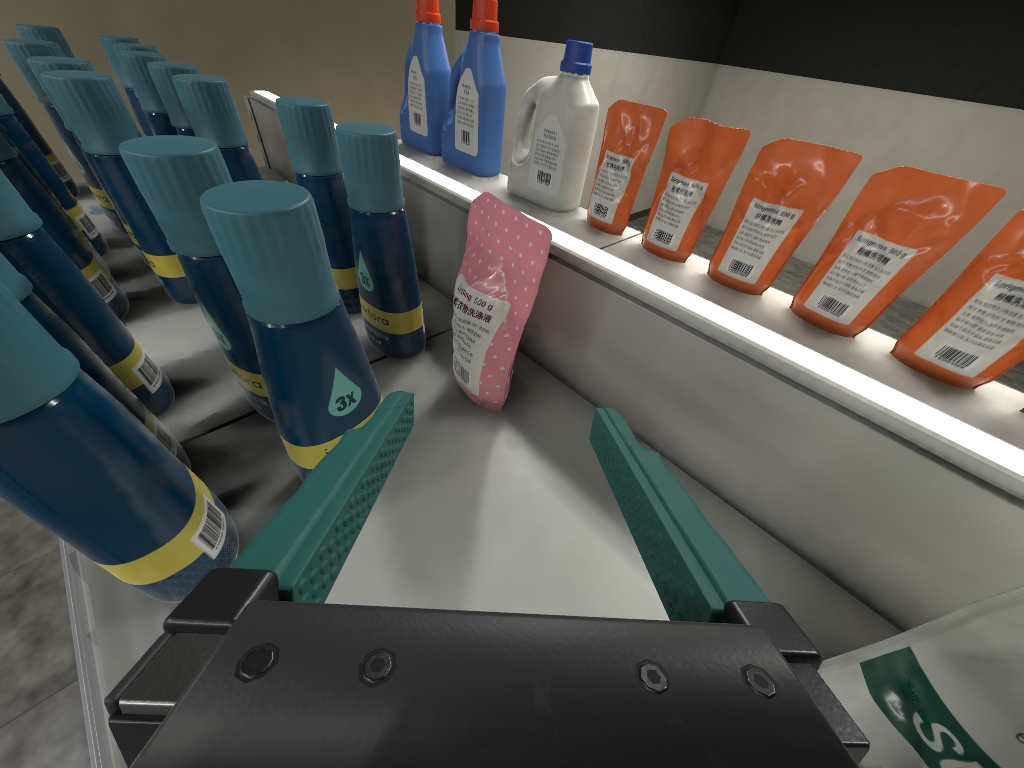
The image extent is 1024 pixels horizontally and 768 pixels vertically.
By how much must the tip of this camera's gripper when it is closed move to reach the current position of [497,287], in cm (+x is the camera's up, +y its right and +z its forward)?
(11.1, -1.1, 19.7)

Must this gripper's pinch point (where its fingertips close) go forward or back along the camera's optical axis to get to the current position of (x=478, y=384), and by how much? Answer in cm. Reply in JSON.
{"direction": "forward", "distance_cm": 25.4}

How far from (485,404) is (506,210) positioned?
0.22 meters

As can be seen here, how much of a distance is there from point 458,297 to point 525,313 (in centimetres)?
8.0

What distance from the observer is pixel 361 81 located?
2.16 m

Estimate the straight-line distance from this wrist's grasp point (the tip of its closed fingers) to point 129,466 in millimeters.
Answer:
222

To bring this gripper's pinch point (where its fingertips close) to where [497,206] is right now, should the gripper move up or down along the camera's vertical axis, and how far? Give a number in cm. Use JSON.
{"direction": "up", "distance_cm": 18.0}

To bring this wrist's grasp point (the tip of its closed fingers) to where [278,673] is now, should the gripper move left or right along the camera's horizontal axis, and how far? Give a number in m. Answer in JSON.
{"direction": "left", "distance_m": 0.026}

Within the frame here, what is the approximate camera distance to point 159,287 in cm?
56.1

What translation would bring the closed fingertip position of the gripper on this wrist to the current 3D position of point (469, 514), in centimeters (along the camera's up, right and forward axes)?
(-11.1, -3.7, 18.5)

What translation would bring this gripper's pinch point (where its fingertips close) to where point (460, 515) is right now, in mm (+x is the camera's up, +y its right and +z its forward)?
(-111, -46, 184)

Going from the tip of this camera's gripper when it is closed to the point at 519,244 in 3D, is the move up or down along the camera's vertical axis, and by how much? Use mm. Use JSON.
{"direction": "up", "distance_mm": 142}

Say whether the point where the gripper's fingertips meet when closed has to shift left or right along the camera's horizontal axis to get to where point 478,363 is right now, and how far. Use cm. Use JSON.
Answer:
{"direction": "left", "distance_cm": 3.3}

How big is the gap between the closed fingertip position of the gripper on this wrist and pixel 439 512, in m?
0.22

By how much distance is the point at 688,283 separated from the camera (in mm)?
668

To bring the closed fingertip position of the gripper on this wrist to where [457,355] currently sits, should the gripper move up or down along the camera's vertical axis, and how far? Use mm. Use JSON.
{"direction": "up", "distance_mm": 48}

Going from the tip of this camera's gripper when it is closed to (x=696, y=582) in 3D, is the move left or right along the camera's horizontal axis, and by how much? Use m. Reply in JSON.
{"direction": "right", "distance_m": 0.043}

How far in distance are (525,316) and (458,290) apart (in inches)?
3.33

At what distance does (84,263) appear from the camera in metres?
0.45

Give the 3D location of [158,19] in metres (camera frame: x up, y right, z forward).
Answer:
(1.542, -1.495, 1.552)
